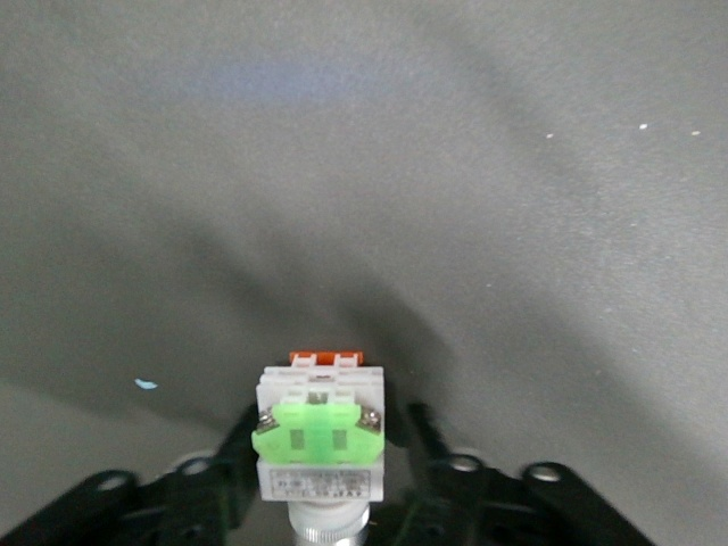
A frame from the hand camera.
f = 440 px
does pixel x=217, y=201 exceed 20 cm in distance from the camera
Write 1 for yes and 0 for no.
0
what is distance between pixel x=336, y=246 and pixel x=170, y=179
Report lengths in centimetres.
~5.1 cm
is pixel x=22, y=116 closer than 25 cm to the camera
Write 1 for yes and 0 for no.
1
Which lies at the greater depth: pixel x=511, y=354 or pixel x=298, y=397?
pixel x=511, y=354
Distance from pixel x=22, y=116 to pixel x=298, y=397, in centimetres?
~10.9 cm
Let me know the depth of pixel x=170, y=179. Report lengths in centimetres.
~12.6 cm
How far away from the viewer does pixel x=537, y=209 sit, in centimetres?
~12.7 cm
Is pixel x=336, y=246 out past 9 cm from the camera? Write 1 for yes and 0 for no.
1
